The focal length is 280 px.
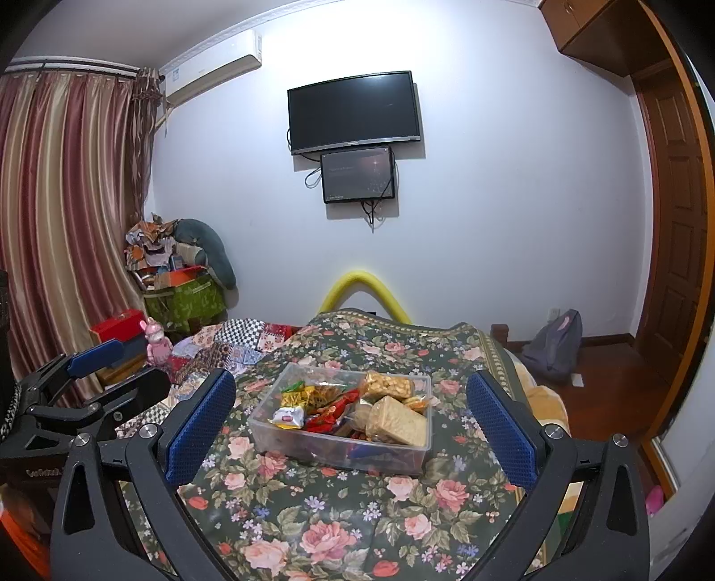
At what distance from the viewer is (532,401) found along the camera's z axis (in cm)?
41.5

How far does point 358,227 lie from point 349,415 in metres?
1.301

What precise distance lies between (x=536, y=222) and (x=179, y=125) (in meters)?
2.579

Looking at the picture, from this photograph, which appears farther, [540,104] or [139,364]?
[540,104]

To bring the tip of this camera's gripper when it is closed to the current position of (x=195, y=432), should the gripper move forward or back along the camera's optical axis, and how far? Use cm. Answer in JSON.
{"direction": "back", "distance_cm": 5.4}

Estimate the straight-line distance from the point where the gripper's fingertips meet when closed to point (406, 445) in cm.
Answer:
24.0

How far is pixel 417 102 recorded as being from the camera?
3.994 feet

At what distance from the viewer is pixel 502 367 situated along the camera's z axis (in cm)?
53.6

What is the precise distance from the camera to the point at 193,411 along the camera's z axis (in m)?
0.080

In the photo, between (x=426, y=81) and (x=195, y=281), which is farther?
(x=195, y=281)

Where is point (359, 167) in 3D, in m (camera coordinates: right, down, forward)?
(0.057, -0.684, 1.350)

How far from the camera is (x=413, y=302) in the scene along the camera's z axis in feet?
5.288

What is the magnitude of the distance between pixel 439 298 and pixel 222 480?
1467 millimetres

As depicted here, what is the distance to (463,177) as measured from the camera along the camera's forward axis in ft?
4.303

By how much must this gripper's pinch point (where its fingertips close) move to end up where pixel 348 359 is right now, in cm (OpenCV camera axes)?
(-0.2, 10.8, 50.2)

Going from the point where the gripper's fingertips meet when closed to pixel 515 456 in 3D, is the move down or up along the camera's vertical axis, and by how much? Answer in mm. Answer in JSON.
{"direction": "down", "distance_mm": 17}

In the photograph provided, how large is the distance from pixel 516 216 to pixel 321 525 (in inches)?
63.43

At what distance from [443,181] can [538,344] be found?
3.448ft

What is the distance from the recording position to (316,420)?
35.1cm

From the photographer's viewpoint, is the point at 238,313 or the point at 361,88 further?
the point at 238,313

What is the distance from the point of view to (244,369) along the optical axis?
1.024 m

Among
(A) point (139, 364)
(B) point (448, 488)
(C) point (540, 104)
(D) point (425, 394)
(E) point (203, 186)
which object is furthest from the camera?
(E) point (203, 186)

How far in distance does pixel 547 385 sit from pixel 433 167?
4.339 ft

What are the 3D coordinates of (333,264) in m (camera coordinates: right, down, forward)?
(-0.093, -0.193, 1.644)

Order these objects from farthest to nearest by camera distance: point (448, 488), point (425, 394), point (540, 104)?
point (540, 104) > point (425, 394) > point (448, 488)

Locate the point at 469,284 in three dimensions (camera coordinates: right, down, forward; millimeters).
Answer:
(698, -69, 1498)

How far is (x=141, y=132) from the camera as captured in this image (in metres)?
1.421
